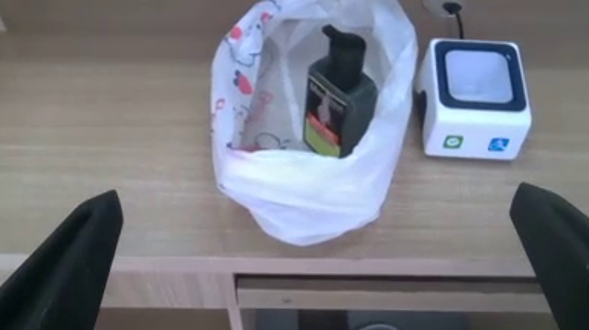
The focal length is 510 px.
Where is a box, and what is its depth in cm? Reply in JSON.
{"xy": [476, 118], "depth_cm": 49.2}
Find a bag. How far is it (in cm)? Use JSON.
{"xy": [314, 194], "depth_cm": 42.8}
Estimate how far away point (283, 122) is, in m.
0.56
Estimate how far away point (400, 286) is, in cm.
54.0
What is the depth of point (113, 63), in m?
0.61
